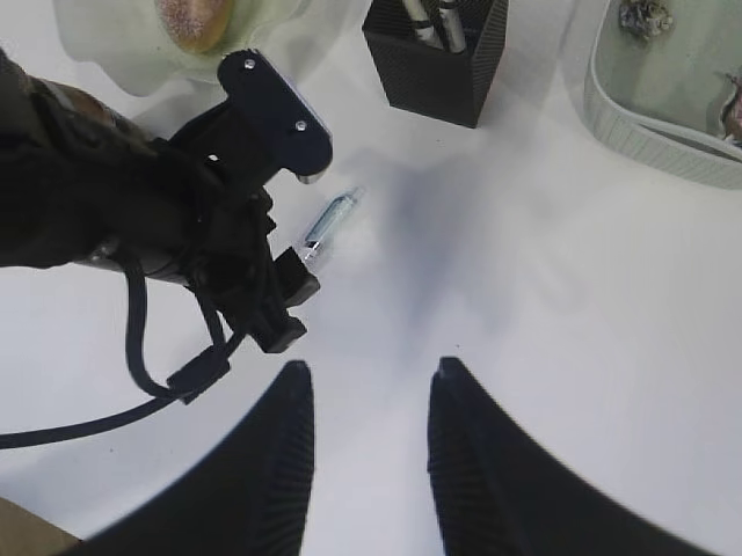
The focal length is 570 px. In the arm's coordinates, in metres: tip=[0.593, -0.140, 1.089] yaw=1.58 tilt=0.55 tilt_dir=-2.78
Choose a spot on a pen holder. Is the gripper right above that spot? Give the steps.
Pen holder: at (435, 71)
Spot straight below the gripper: (445, 323)
Error right in the picture ≈ 0.000 m
Error up in the picture ≈ 0.162 m
Picture right, in the arm's axes = (cos(yaw), sin(yaw)) = (cos(1.58), sin(1.58)) = (-0.009, 1.000)
Picture up, in the arm's axes = (-sin(yaw), cos(yaw)) = (-1.000, -0.009)
Move = error right · picture right + error up · picture up = 0.000 · (-0.009, 1.000) + 0.162 · (-1.000, -0.009) = (-0.162, -0.001) m
New position = tip + move = (0.593, -0.140) + (-0.162, -0.001) = (0.431, -0.141) m
Distance to move = √((-0.162)² + (-0.001)²) = 0.162 m
Lined up (within 0.02 m)? 0.162 ≥ 0.02, so no
